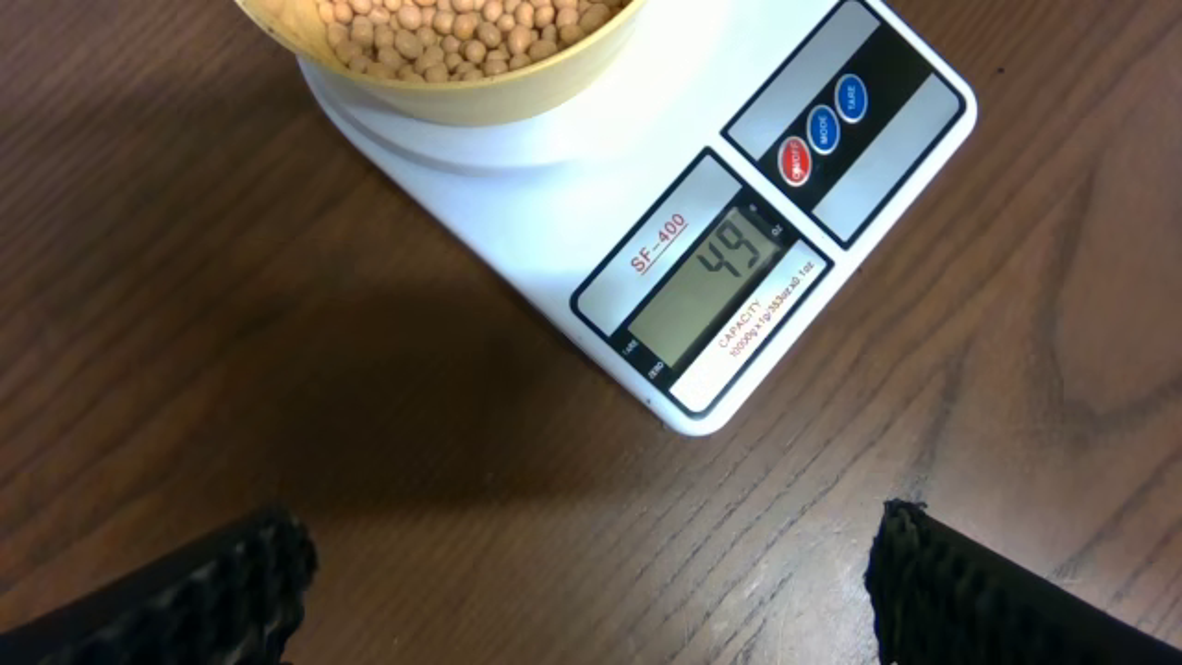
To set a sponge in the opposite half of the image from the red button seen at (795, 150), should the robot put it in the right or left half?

Left

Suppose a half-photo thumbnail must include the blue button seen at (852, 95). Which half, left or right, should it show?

Right

